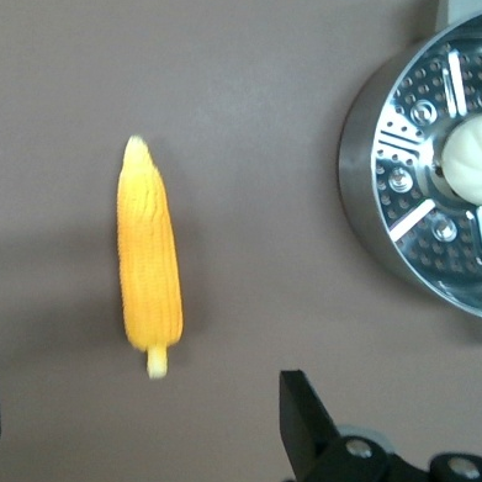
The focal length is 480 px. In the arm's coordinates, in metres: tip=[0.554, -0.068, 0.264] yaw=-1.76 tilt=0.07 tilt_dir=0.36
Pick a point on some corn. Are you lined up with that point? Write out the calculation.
Corn: at (146, 239)
Going straight down, the gripper lands at: (165, 260)
Offset right in the image ≈ -0.017 m
Offset up in the image ≈ 0.018 m
Image right, in the arm's axes = (cos(yaw), sin(yaw)) = (cos(-1.76), sin(-1.76)) = (-0.188, -0.982)
Image up, in the arm's axes = (-sin(yaw), cos(yaw)) = (0.982, -0.188)
Move = offset right × image right + offset up × image up = -0.017 × (-0.188, -0.982) + 0.018 × (0.982, -0.188) = (0.021, 0.013) m
Goal = tip + move = (0.554, -0.068) + (0.021, 0.013) = (0.575, -0.055) m
Length of the move = √(0.021² + 0.013²) = 0.025 m
Lined up (within 0.02 m)? 0.025 ≥ 0.02, so no
